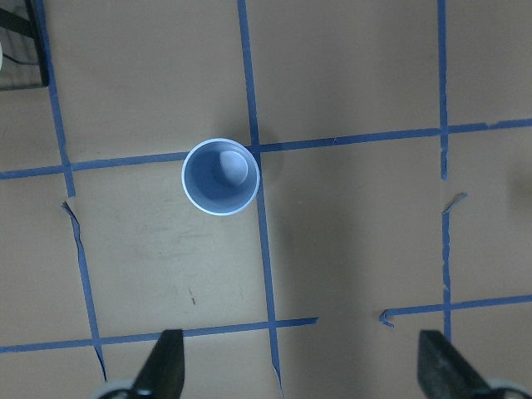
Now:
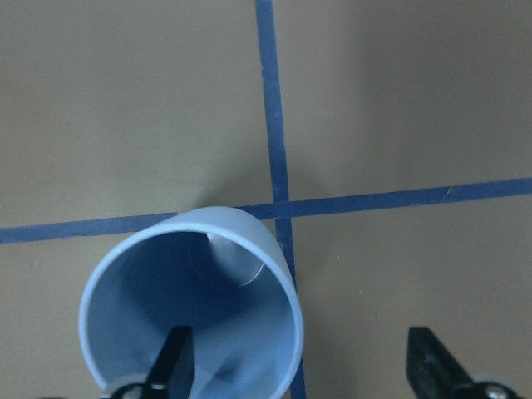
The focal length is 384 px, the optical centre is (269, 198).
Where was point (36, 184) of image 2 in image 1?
[135, 135]
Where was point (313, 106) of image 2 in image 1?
[270, 98]
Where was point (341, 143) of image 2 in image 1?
[283, 116]
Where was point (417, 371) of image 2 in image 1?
on the gripper
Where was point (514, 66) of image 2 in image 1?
[364, 80]
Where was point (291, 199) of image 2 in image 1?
[260, 143]
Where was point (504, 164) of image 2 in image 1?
[361, 126]
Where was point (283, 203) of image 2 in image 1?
[256, 145]
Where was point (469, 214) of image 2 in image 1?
[345, 151]
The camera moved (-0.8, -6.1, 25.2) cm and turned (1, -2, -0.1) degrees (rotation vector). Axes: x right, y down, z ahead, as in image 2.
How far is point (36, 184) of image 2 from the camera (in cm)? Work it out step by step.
Same point in image 1: (135, 135)
Lens distortion: small
Without the rotation = (135, 135) rotated by (-1, 2, 0.1) degrees = (150, 142)
Disparity in x = 150 - 36 = 114 px
Pixels from centre = 150 - 269 = -119 px
Depth = (focal length * move right - pixels from centre * move ahead) / disparity = (384 * (-0.8) - (-119) * 25.2) / 114 = (-307.2 - (-2998.8)) / 114 = 2691.6 / 114 = 23.6 cm
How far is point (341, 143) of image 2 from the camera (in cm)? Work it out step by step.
Same point in image 1: (283, 116)
Lens distortion: small
Without the rotation = (283, 116) rotated by (-1, 2, 0.1) degrees = (297, 123)
Disparity in x = 297 - 341 = -44 px
Pixels from centre = 297 - 269 = 28 px
Depth = (focal length * move right - pixels from centre * move ahead) / disparity = (384 * (-0.8) - 28 * 25.2) / (-44) = (-307.2 - 705.6) / (-44) = -1012.8 / (-44) = 23.0 cm
